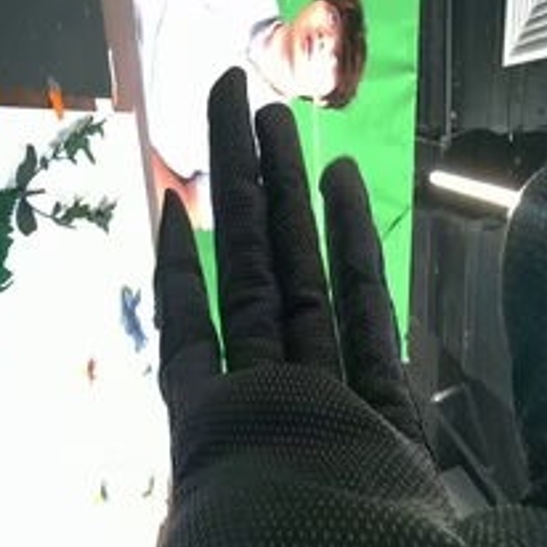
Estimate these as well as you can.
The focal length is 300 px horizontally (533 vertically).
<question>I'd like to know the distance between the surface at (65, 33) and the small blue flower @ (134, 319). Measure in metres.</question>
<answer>It's about 0.165 m.</answer>
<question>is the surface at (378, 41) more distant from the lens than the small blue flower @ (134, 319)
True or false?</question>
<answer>true</answer>
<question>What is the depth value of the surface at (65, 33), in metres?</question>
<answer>About 0.257 m from the camera.</answer>
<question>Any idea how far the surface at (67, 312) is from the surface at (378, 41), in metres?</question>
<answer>Best guess: 1.597 m.</answer>
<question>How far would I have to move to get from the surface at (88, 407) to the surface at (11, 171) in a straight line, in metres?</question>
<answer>About 0.115 m.</answer>
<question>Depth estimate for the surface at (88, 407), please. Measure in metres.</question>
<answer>About 0.247 m from the camera.</answer>
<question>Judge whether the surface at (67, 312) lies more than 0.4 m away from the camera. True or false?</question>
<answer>false</answer>
